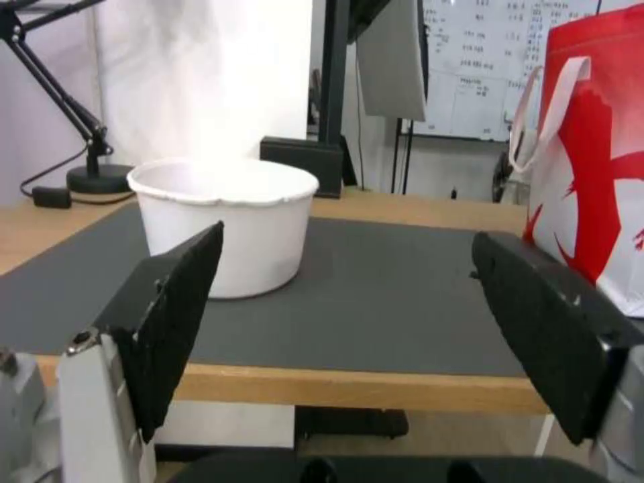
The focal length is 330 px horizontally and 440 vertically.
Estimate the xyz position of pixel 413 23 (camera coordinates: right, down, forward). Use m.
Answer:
(0.468, -0.841, 1.674)

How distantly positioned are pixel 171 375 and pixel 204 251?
0.103ft

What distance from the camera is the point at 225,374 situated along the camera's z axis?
0.275 metres

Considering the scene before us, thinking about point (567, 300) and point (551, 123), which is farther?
point (551, 123)

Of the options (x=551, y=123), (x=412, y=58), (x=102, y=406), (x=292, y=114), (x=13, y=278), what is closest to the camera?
(x=102, y=406)

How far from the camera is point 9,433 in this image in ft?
0.199

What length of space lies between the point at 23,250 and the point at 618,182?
75.9 cm

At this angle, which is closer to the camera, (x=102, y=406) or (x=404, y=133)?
(x=102, y=406)

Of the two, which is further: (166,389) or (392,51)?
(392,51)

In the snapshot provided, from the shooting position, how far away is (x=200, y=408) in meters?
1.123

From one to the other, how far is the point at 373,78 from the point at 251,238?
1.921 m

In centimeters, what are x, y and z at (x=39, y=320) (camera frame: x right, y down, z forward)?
(-26.6, 5.7, 30.1)

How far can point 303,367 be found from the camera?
28.6 cm

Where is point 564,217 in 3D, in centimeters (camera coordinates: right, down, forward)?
(36.1, -2.5, 48.2)

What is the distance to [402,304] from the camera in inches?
15.19

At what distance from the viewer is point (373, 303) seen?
38.4cm

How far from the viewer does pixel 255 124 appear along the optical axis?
871mm

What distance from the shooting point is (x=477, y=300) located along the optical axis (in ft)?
1.336

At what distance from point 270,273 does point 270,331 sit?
5.9cm

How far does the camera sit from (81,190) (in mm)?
658

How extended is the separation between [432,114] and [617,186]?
2726mm

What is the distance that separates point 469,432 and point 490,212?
850 mm

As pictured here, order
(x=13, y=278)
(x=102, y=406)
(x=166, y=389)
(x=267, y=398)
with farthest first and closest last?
(x=13, y=278), (x=267, y=398), (x=166, y=389), (x=102, y=406)
